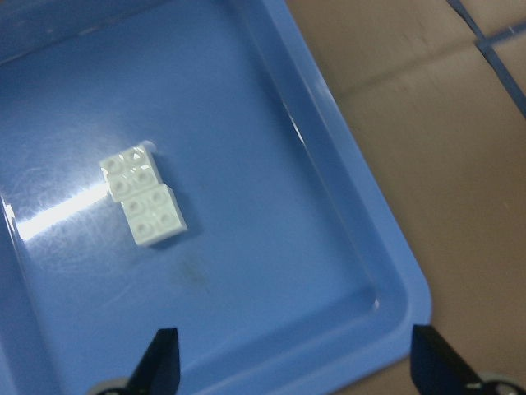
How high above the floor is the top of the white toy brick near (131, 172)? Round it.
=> 2 centimetres
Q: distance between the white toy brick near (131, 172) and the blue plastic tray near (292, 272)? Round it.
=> 13 centimetres
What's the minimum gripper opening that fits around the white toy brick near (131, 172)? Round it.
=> 3 centimetres
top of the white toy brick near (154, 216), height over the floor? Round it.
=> 2 centimetres
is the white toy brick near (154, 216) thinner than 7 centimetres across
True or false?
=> true
